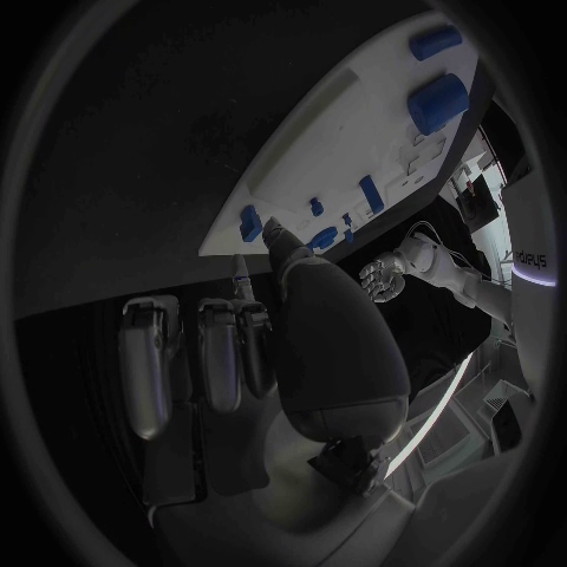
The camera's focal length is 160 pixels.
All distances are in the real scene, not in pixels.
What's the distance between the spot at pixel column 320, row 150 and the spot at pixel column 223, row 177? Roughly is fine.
around 8 centimeters
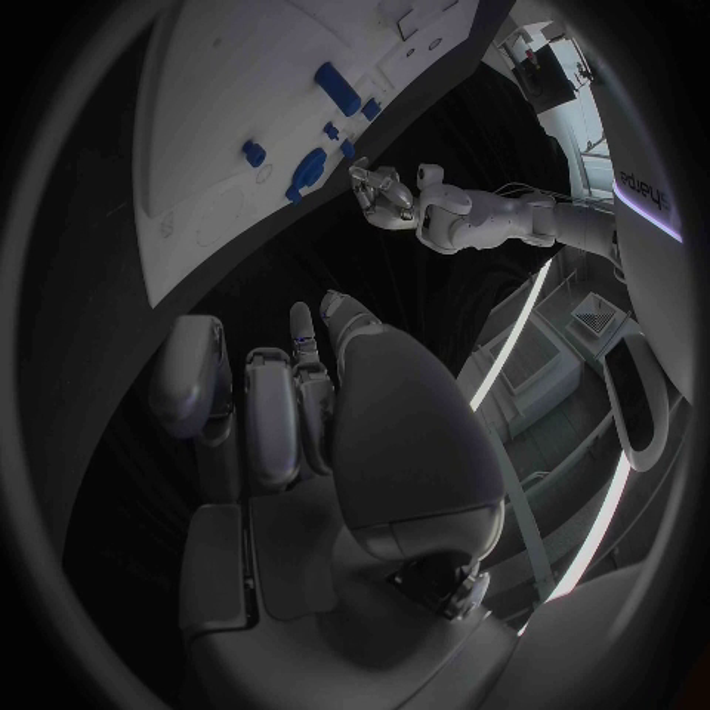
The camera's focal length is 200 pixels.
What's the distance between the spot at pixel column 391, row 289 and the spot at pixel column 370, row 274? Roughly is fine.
around 11 centimeters
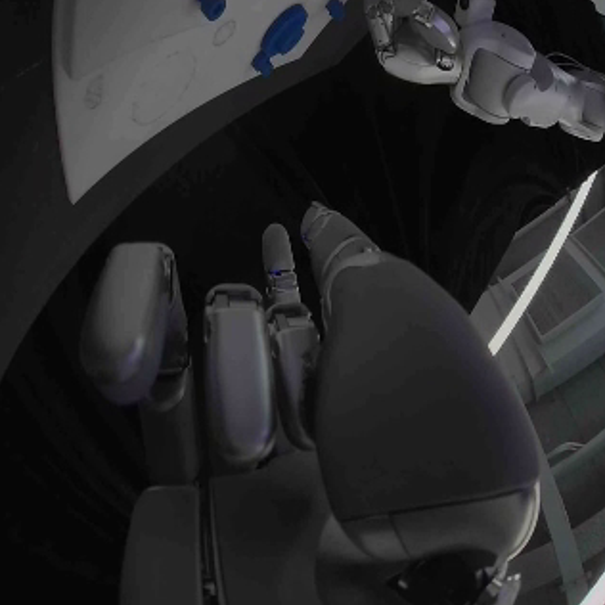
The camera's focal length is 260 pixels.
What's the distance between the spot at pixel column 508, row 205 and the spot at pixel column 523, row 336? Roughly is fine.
around 133 centimeters
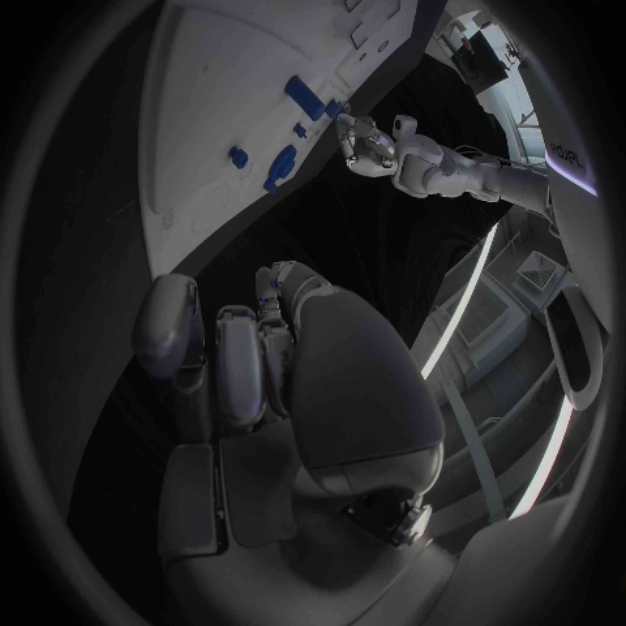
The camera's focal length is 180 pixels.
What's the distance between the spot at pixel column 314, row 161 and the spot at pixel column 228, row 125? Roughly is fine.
around 49 centimeters
